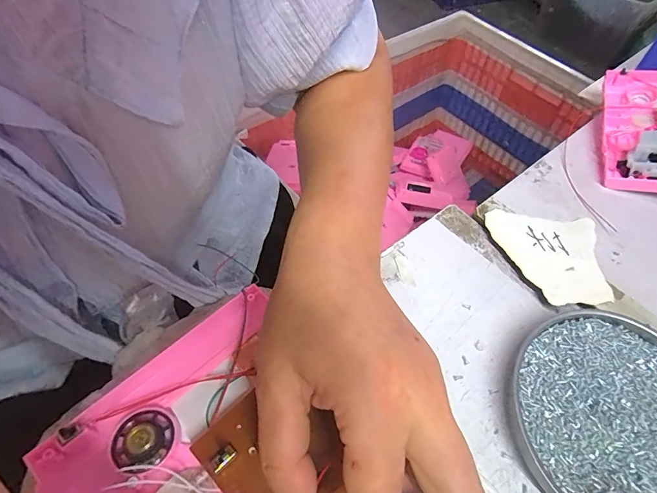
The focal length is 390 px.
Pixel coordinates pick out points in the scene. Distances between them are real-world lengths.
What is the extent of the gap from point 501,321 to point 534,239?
0.278ft

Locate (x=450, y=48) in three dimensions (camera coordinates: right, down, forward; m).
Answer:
(0.383, -0.616, 1.181)

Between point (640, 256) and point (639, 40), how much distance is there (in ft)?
6.055

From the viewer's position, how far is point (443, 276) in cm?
31.0

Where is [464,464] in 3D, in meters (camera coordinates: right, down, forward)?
(0.053, 0.084, 0.145)

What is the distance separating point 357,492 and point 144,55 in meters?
0.211

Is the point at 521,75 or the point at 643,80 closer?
the point at 643,80

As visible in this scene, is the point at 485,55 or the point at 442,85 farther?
the point at 442,85

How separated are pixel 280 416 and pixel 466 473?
7.6 cm

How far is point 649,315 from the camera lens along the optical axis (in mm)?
277

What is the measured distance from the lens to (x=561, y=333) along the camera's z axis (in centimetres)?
25.6

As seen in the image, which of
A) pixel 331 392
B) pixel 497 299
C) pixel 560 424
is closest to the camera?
pixel 331 392

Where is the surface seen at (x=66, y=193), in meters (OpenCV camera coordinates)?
(-0.115, -0.023, 0.190)

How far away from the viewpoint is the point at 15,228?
0.199 m

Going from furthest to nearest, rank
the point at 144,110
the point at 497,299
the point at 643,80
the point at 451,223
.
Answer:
the point at 643,80, the point at 451,223, the point at 497,299, the point at 144,110

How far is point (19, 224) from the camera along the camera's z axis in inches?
7.84

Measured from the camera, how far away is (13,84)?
0.567ft

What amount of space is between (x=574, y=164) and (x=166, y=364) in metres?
0.390

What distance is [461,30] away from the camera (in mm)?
1127

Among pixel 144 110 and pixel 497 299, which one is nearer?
pixel 144 110

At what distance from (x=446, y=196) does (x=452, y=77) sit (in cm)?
55.3

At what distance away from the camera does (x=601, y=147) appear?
0.377 meters

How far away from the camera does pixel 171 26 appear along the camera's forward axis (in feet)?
0.655
